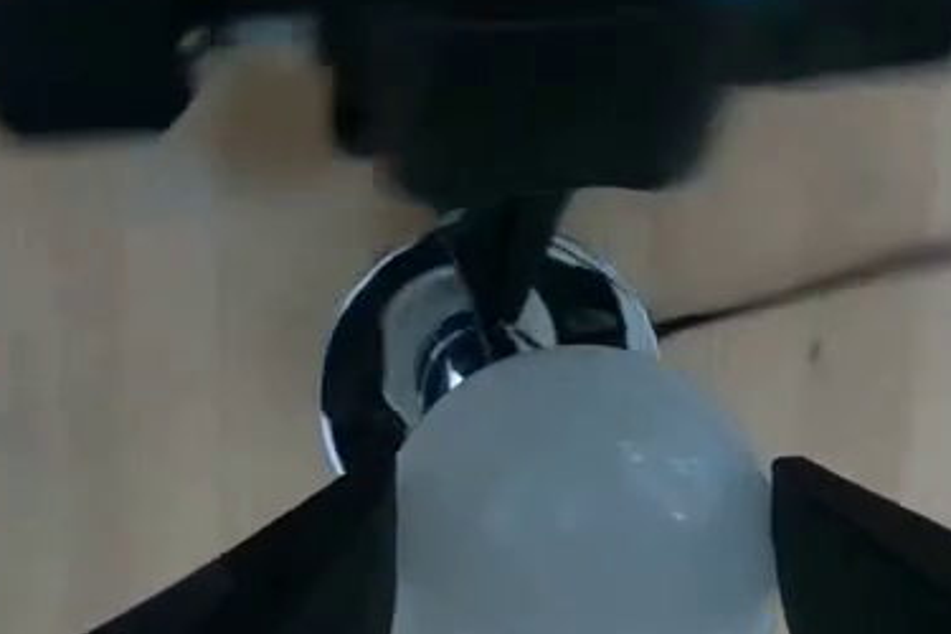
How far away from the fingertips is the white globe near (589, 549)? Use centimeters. 1.0
